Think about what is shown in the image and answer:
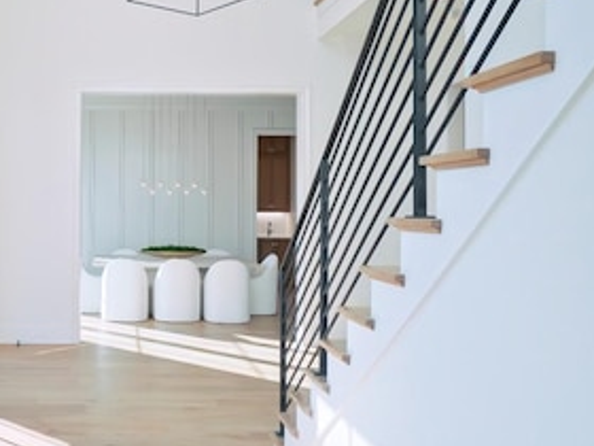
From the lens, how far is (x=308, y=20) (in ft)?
20.9

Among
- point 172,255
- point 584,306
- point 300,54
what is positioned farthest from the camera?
point 172,255

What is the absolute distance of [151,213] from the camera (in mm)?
9705

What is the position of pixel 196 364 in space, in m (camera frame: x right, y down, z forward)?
(-0.79, 1.08, 5.65)

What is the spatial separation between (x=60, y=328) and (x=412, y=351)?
16.0ft

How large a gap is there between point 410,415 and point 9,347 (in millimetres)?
4881

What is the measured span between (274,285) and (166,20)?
10.2 ft

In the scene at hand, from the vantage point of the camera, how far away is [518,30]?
362 cm

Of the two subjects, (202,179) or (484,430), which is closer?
(484,430)

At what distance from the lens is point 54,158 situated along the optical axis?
6170mm

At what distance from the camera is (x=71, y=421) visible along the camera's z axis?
13.5 ft

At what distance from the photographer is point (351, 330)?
245cm

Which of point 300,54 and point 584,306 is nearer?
point 584,306

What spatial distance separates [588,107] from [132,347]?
17.7 ft

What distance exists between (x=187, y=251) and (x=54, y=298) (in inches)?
104

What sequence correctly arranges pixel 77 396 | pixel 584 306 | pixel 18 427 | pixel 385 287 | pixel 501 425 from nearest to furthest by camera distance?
1. pixel 584 306
2. pixel 501 425
3. pixel 385 287
4. pixel 18 427
5. pixel 77 396

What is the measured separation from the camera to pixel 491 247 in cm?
163

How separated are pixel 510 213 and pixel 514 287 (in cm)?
15

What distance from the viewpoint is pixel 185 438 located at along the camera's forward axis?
3914mm

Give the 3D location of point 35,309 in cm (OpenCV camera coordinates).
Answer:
(-228, 75, 621)

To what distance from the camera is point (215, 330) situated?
7078mm

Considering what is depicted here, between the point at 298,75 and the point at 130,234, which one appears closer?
the point at 298,75

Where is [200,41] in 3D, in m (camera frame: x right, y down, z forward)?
(-0.84, -1.56, 6.24)
